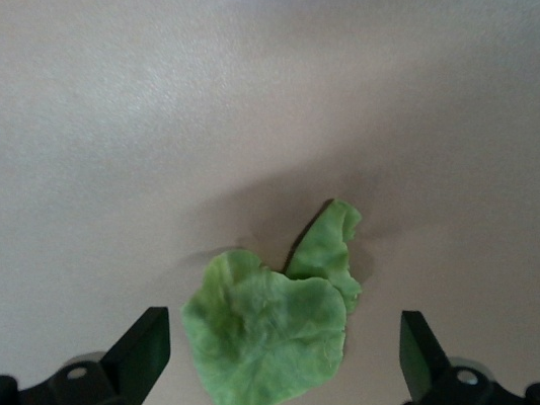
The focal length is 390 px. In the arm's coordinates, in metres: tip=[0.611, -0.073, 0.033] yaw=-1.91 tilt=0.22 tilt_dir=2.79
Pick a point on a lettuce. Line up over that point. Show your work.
Lettuce: at (278, 323)
Where the gripper would land: (288, 296)
Offset right in the picture ≈ -0.005 m
Offset up in the picture ≈ -0.016 m
Picture right, in the arm's axes = (cos(yaw), sin(yaw)) = (cos(-1.91), sin(-1.91)) = (-0.333, -0.943)
Picture up, in the arm's axes = (-sin(yaw), cos(yaw)) = (0.943, -0.333)
Move = offset right × picture right + offset up × picture up = -0.005 × (-0.333, -0.943) + (-0.016) × (0.943, -0.333) = (-0.013, 0.010) m
New position = tip + move = (0.611, -0.073) + (-0.013, 0.010) = (0.598, -0.063) m
Distance to move = √((-0.013)² + 0.010²) = 0.016 m
Lined up before moving (within 0.02 m)? 0.016 < 0.02, so yes
